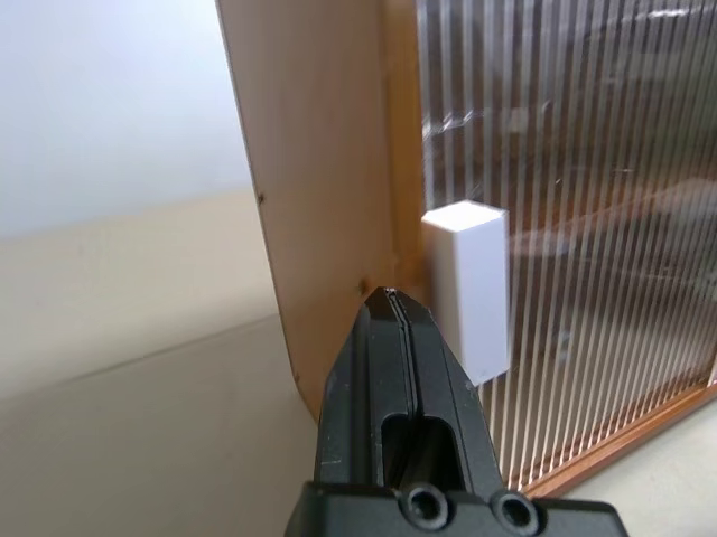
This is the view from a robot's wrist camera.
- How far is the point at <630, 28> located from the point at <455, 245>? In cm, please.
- approx 8.4 cm
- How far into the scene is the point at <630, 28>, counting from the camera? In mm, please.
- Looks like 123 mm.
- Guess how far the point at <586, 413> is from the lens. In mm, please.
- Roughly 187 mm.
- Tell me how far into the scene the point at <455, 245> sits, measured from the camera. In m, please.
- I'd estimate 0.105 m.
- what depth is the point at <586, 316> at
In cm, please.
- I'd estimate 16.0 cm.
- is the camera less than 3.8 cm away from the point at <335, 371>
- nope
